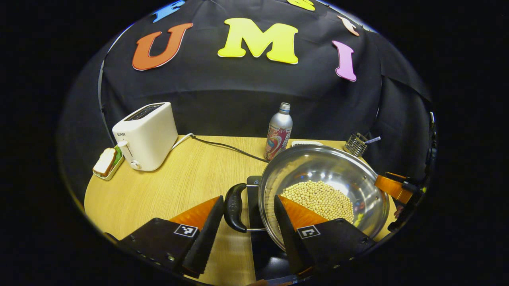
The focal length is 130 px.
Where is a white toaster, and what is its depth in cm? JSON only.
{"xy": [144, 135], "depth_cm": 22.5}
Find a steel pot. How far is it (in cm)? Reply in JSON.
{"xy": [318, 165], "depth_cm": 22.7}
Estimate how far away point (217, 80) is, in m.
0.45
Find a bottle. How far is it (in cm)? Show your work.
Pixel: (278, 135)
Edge pixels: (268, 129), (290, 134)
Apparent size = sqrt((290 - 268)^2 + (134 - 129)^2) = 23 px
Actual size: about 5.8 cm
Distance from the camera = focal length * actual size / apparent size = 130 * 5.8 / 23 = 32.8 cm
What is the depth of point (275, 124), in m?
0.31
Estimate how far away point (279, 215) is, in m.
0.11
